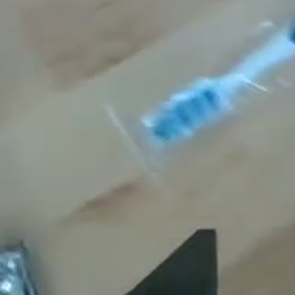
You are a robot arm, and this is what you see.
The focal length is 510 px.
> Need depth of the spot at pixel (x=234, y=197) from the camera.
21.3 cm
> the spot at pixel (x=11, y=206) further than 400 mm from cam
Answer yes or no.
no
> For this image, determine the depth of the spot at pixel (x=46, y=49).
21.4 cm
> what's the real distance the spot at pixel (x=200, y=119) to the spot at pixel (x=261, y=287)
7.9 cm
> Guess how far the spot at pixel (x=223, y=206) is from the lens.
21.4 cm
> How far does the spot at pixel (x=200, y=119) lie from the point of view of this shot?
20.8 cm
